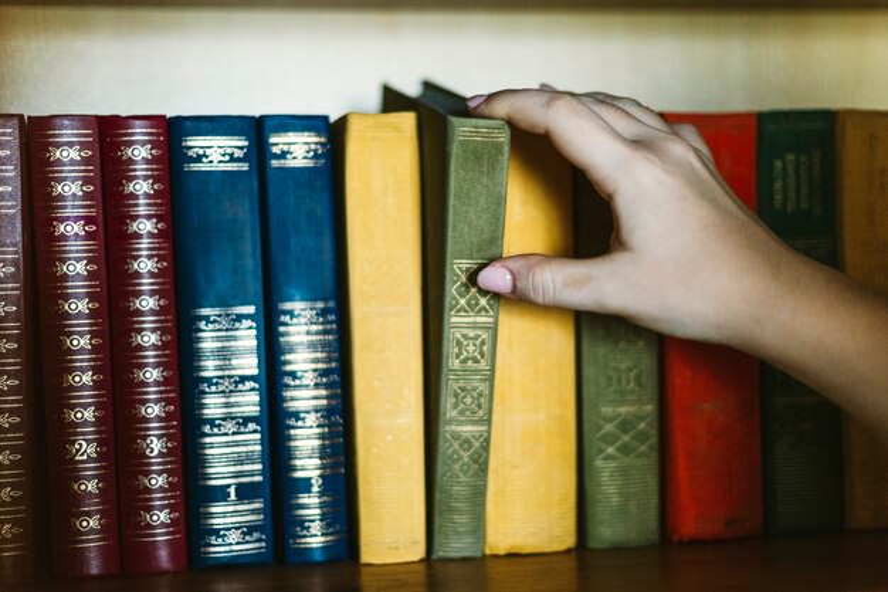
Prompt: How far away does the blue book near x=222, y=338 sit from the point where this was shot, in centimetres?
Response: 72.1 centimetres

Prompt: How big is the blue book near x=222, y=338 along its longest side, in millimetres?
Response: 200 millimetres

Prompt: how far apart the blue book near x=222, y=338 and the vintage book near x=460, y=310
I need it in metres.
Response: 0.109 metres

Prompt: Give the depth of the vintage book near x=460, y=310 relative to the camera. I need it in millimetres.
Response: 714 millimetres

